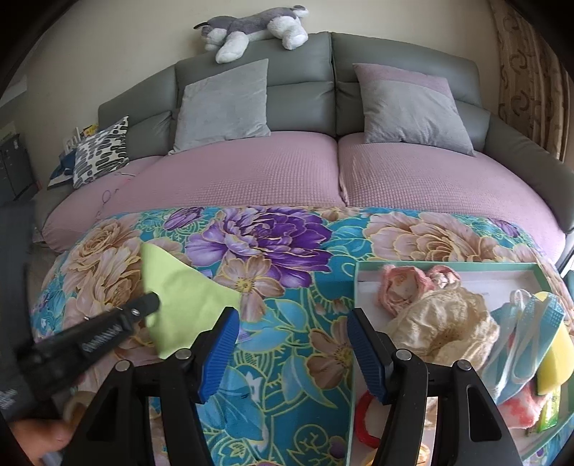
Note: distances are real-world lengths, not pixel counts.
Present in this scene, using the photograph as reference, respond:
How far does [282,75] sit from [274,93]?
0.10 m

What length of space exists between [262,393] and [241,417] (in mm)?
28

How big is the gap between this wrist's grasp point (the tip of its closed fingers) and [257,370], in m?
0.08

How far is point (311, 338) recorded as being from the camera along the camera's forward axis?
18.7 centimetres

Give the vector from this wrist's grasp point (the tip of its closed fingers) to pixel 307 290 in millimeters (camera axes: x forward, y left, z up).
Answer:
(95, -16, -2)

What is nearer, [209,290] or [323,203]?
[209,290]

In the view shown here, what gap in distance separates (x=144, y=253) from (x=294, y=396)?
0.621ft

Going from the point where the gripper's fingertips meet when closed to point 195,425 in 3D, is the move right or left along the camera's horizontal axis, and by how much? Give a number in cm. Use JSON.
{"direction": "left", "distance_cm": 2.8}

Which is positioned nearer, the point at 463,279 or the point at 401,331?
the point at 401,331

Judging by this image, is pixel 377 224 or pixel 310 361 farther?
pixel 377 224

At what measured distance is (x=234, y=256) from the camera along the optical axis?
271 mm

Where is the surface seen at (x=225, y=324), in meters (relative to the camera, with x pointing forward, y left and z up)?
(0.100, 0.031, -0.035)

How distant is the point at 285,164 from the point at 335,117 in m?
0.47

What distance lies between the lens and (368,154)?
50.5 centimetres

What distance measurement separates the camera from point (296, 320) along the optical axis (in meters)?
0.20

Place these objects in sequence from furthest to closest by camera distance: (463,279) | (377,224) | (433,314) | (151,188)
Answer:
(151,188), (377,224), (463,279), (433,314)

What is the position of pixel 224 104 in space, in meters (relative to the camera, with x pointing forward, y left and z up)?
(0.636, 0.240, 0.533)

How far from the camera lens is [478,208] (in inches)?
12.45

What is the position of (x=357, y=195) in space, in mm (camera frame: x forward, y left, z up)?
(405, -130, 112)

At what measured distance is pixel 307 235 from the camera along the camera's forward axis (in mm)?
286

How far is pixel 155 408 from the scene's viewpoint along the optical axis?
5.45 inches

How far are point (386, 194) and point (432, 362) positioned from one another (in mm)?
347

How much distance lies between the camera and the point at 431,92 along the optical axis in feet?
1.59

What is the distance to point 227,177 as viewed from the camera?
1.476 feet

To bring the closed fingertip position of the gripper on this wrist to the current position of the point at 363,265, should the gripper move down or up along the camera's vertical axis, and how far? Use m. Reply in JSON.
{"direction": "up", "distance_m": 0.025}

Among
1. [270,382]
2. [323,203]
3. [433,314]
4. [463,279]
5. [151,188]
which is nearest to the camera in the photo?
[433,314]

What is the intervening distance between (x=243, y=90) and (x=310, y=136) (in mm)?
314
